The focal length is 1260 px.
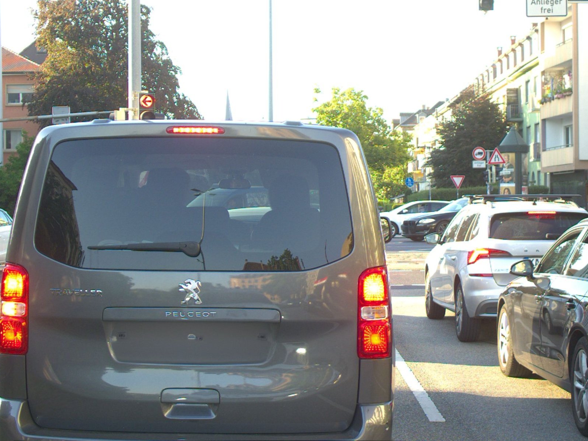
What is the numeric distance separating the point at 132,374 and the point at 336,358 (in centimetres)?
89

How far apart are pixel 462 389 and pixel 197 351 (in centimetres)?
521

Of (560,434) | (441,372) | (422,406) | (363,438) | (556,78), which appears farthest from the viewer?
(556,78)

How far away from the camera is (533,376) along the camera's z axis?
1070 cm

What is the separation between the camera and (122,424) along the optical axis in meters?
5.50

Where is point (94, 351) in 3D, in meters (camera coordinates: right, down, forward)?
(-0.87, 0.57, 5.50)

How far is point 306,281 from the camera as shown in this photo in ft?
18.0

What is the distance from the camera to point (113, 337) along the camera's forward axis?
549cm

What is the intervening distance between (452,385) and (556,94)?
209ft

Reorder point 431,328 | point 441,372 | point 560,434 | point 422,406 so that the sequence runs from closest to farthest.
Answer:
point 560,434, point 422,406, point 441,372, point 431,328

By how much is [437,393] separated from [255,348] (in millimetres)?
4878

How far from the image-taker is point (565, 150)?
231 feet

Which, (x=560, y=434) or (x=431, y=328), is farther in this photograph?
(x=431, y=328)

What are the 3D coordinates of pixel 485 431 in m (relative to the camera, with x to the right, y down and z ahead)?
(1.30, 1.42, 8.55)

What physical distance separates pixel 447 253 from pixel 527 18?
8099 mm

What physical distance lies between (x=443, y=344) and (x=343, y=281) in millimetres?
8328

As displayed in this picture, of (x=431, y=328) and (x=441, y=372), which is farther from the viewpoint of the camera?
(x=431, y=328)

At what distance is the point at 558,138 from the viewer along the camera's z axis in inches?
2889

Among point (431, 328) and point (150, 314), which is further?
point (431, 328)

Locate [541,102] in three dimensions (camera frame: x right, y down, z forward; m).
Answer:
(14.98, -7.09, 76.09)

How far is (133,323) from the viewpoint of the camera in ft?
18.0

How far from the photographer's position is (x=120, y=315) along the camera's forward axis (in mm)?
5490

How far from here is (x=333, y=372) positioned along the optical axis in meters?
5.51
